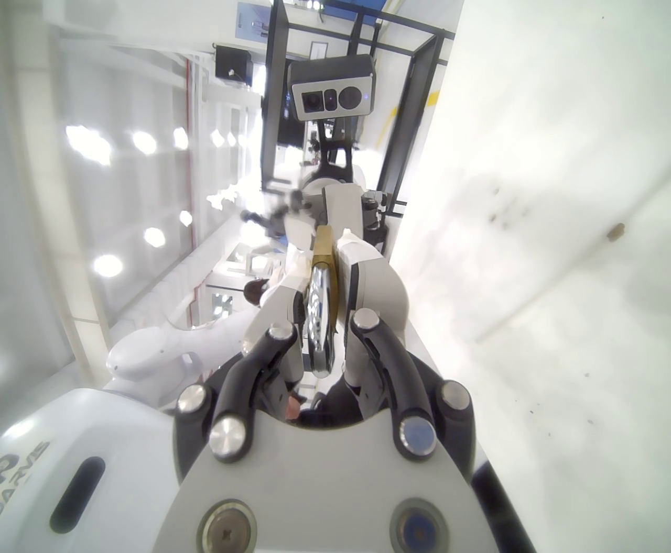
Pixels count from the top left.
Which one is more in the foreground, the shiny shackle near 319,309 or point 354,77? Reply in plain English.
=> The shiny shackle near 319,309.
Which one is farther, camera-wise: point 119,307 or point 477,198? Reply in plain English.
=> Point 119,307 is further away.
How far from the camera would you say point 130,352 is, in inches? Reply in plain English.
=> It's roughly 16.3 in from the lens.
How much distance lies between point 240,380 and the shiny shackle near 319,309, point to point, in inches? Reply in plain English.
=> 1.6 in
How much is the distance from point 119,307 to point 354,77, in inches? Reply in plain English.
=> roughly 194.7 in
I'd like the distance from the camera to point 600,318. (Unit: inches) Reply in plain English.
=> The depth is 6.7 in.
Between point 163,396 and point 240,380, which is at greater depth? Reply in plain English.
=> That's point 163,396.
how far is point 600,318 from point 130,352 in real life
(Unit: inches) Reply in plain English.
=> roughly 23.7 in
